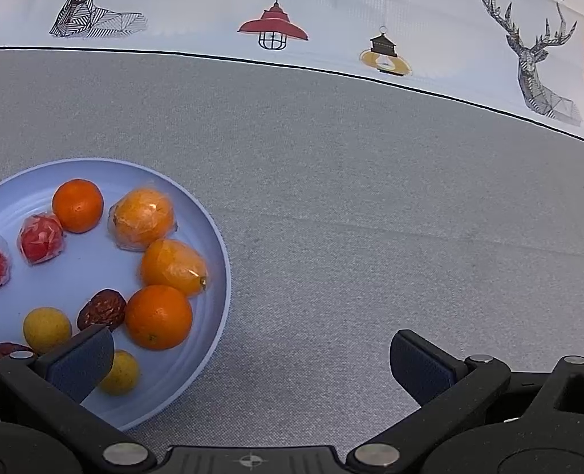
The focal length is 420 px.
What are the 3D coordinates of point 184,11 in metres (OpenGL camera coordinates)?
(-0.126, 0.275, -0.457)

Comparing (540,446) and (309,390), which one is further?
(309,390)

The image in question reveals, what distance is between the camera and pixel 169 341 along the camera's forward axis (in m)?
0.219

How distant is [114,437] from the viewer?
0.059 m

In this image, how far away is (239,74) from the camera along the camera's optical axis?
16.35 inches

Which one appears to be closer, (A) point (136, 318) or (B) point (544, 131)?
(A) point (136, 318)

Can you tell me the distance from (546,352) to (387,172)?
7.98 inches

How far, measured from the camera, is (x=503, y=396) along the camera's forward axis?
81 millimetres

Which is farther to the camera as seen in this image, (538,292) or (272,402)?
(538,292)

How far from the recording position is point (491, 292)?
30.5 centimetres

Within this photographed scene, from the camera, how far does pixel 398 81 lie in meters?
0.461

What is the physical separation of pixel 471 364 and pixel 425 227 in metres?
0.251

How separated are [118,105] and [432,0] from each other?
42.0cm

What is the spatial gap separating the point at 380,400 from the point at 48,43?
0.501 metres

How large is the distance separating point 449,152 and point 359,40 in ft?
0.634

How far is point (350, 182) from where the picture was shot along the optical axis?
349 mm

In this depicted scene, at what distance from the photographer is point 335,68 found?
45.3 centimetres

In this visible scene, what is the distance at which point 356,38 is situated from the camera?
1.592ft

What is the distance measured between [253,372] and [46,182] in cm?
19.9

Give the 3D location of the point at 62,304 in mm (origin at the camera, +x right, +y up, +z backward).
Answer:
(-142, -43, -236)

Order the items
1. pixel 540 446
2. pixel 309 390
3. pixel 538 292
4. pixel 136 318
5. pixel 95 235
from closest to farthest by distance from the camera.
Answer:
pixel 540 446 → pixel 136 318 → pixel 309 390 → pixel 95 235 → pixel 538 292

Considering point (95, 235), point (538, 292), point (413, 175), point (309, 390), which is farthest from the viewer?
point (413, 175)

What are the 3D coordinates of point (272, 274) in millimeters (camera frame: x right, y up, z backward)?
(-13, -25, -283)
